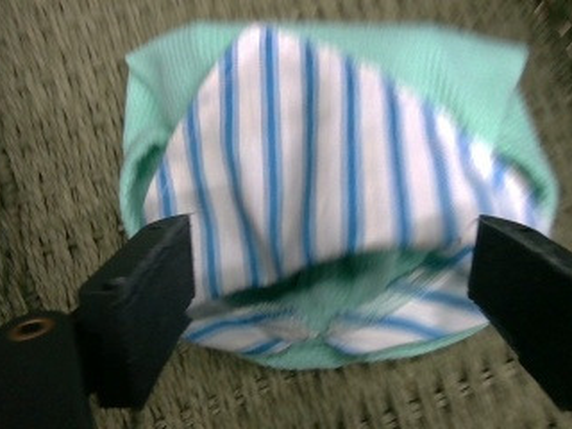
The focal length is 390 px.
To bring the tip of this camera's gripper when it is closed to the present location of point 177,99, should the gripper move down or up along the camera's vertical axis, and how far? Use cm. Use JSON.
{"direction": "up", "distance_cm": 5.4}

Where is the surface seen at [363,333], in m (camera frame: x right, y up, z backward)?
(0.027, -0.041, -0.133)

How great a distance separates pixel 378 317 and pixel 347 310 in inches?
0.46

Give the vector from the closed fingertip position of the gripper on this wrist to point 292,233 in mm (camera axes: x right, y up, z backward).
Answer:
(-11, 2, -10)

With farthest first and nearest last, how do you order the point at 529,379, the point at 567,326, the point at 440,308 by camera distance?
the point at 529,379, the point at 440,308, the point at 567,326

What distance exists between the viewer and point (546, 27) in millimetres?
178

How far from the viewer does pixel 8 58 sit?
17.8 cm

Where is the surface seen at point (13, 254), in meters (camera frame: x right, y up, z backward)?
(-0.104, -0.015, -0.151)

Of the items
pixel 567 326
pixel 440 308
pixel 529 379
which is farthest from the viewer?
pixel 529 379

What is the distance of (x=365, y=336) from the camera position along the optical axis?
135 mm

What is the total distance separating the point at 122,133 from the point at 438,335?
15.0cm

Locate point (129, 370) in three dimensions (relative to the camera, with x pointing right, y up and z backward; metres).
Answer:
(-0.026, -0.026, -0.066)

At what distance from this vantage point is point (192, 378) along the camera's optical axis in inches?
6.02

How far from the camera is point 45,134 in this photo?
17.1cm

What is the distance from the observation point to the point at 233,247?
5.00 inches

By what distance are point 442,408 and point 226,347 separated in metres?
0.09

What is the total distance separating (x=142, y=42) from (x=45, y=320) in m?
0.15

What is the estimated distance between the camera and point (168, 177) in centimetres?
13.0

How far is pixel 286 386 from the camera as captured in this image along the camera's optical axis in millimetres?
152

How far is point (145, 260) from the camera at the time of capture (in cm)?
7.4

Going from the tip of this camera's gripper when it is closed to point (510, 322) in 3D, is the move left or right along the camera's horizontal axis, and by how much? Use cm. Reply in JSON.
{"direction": "right", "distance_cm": 3.4}

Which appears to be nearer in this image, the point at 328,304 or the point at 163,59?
the point at 328,304

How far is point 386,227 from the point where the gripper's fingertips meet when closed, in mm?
21

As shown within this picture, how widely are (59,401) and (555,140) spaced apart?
0.661ft

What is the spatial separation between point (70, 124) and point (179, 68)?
56 mm

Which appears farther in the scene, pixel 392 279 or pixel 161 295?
pixel 392 279

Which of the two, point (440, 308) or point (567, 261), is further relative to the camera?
point (440, 308)
